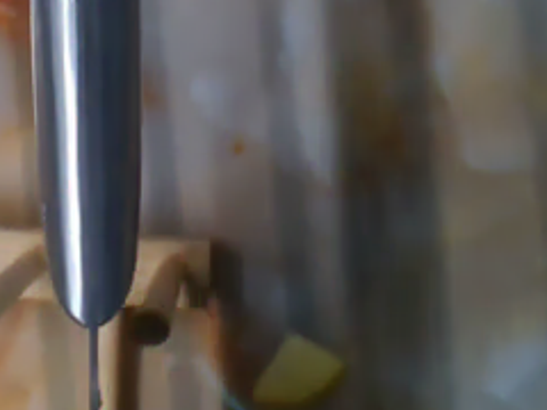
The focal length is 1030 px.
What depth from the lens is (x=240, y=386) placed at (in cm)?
33.5

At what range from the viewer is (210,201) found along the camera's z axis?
0.331m

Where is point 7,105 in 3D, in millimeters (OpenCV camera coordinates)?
(-85, -32, 324)

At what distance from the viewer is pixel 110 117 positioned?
0.151 metres

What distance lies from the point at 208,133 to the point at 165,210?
1.12 inches

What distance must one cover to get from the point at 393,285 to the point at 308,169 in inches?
1.77

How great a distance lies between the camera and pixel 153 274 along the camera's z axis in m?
0.314

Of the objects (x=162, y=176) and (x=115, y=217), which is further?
(x=162, y=176)

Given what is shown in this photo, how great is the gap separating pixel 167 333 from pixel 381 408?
0.073 metres

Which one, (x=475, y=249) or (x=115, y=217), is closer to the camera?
(x=115, y=217)

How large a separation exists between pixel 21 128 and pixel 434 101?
0.430ft

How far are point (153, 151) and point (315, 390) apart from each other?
3.62 inches

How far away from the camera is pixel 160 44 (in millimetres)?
326

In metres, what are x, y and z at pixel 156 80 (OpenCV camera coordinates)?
(-0.037, -0.040, 0.327)

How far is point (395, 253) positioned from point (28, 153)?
0.121 metres

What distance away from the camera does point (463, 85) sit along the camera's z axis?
33.3 cm

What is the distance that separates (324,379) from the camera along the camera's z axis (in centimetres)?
33.6

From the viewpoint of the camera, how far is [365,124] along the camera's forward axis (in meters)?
0.332

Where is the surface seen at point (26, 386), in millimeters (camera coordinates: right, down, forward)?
(-80, 60, 332)

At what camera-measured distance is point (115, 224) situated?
15.6 centimetres
